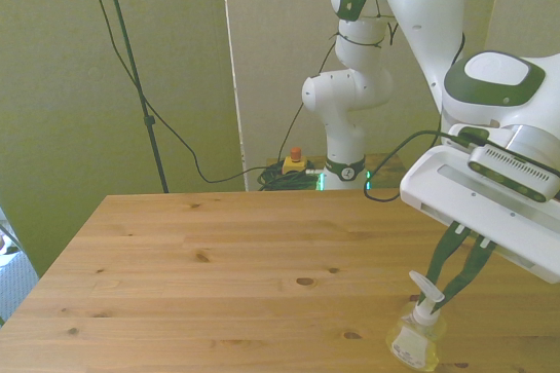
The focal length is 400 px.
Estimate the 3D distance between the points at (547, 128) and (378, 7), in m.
0.455
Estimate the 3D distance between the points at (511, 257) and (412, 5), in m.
0.402
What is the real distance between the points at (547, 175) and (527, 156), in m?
0.028
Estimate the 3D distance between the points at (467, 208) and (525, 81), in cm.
15.8
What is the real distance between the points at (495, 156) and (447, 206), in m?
0.073
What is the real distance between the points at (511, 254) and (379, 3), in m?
0.541
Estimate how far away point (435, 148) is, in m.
0.477
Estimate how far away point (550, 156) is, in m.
0.424
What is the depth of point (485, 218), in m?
0.437
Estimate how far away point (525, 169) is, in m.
0.426
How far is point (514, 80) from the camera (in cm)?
45.6
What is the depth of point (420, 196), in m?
0.466
